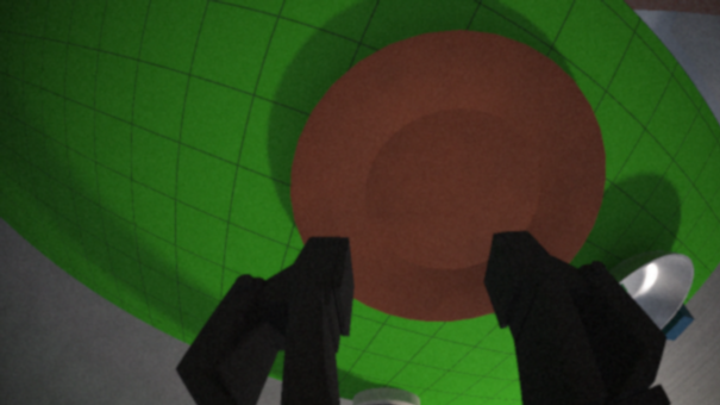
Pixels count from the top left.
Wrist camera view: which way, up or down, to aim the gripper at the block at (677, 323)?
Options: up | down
down
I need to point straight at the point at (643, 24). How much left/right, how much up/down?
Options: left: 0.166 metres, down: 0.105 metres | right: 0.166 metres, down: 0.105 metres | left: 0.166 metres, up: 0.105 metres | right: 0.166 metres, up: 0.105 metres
right: 0.166 metres, up: 0.105 metres
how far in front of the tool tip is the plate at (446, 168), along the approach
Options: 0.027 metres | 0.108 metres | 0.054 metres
0.108 metres
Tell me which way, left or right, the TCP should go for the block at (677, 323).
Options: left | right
right
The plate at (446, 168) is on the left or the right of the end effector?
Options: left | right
right
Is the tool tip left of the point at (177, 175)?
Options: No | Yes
No
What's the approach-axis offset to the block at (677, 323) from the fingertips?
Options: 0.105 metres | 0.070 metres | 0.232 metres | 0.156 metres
0.070 metres
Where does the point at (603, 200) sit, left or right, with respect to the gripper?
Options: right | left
right
